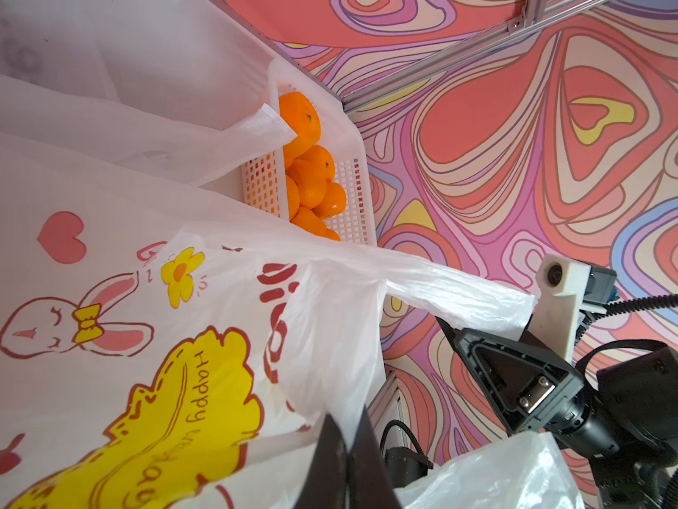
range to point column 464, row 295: 0.194 m.
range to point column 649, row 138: 0.529 m.
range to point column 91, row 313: 0.191 m.
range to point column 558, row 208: 0.601 m.
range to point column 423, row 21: 0.576 m.
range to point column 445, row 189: 0.710 m.
